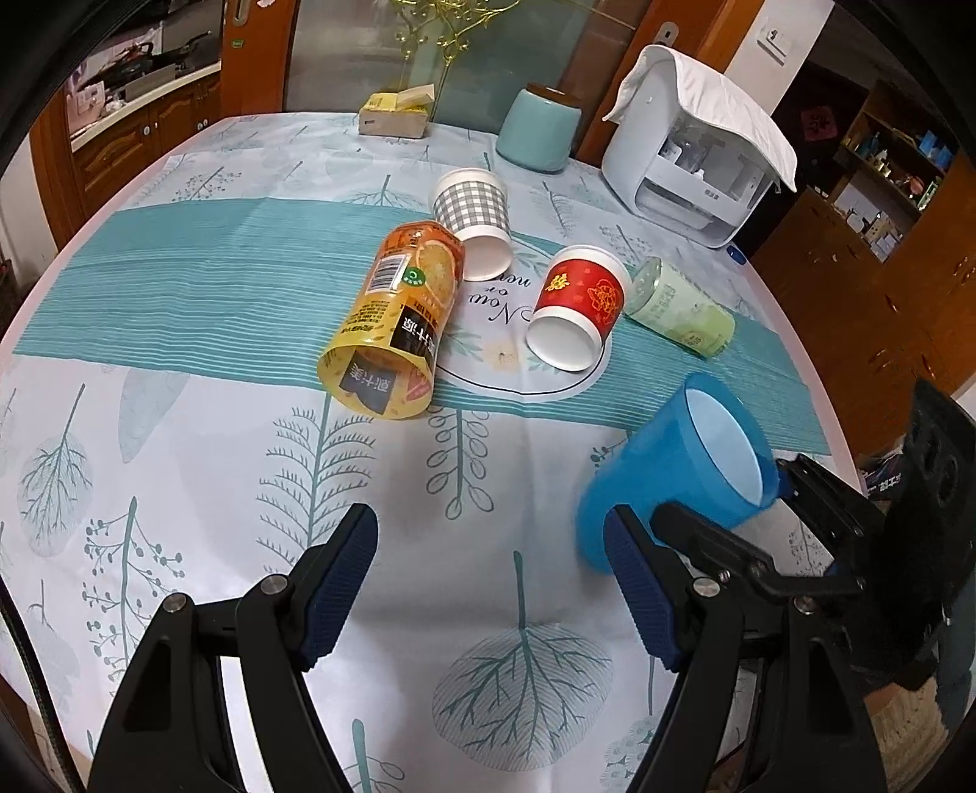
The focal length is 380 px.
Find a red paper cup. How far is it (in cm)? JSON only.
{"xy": [587, 285], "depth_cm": 24.0}
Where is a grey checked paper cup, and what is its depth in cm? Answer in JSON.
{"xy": [469, 199], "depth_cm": 26.3}
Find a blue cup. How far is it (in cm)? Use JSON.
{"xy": [703, 455], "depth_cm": 12.0}
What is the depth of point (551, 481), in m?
0.22
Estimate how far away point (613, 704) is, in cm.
15.7
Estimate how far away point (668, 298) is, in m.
0.29
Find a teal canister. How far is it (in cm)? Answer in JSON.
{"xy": [540, 125], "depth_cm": 41.8}
